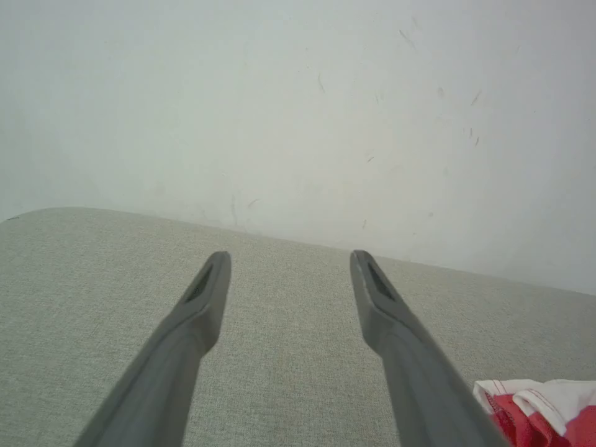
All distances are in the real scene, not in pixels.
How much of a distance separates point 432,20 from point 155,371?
582 mm

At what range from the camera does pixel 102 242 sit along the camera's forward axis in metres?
0.367

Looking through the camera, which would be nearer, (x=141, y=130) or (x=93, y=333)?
(x=93, y=333)

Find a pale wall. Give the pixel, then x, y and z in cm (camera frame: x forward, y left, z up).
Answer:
(303, 94), at (51.7, -0.9, 21.7)

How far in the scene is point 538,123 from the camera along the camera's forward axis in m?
0.529

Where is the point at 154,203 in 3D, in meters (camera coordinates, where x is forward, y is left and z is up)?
(0.608, 0.284, 0.040)

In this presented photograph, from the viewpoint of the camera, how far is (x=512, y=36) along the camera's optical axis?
1.556 ft

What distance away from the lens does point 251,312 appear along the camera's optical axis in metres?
0.289

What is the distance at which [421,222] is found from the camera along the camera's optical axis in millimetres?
613

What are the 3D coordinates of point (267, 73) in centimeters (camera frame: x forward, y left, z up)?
(50.6, 5.0, 24.5)

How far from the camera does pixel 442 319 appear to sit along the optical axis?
13.05 inches

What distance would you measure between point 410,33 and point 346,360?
488 mm

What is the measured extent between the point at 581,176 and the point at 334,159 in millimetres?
485

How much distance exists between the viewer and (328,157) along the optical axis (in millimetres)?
561

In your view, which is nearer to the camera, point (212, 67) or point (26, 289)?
point (26, 289)

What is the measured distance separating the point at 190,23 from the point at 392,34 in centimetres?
31.3

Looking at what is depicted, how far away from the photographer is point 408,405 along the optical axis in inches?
2.38

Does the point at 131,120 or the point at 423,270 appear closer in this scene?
the point at 423,270

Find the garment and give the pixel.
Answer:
[575, 415]
